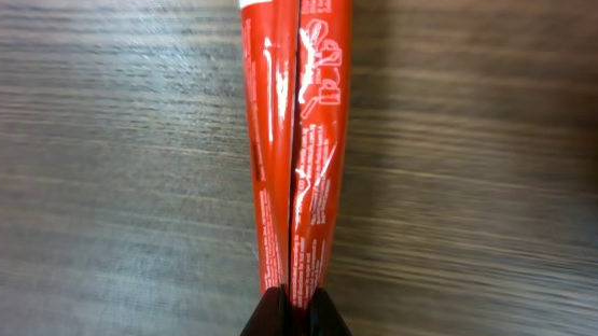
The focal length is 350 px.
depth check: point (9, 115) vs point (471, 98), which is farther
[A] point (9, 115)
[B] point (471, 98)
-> A
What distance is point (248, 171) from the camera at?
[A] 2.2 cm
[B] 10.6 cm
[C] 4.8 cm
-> B
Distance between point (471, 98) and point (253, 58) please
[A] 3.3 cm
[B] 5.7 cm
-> B
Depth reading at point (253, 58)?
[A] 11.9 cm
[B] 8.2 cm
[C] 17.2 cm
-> B
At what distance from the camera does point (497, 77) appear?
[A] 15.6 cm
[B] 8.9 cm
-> B
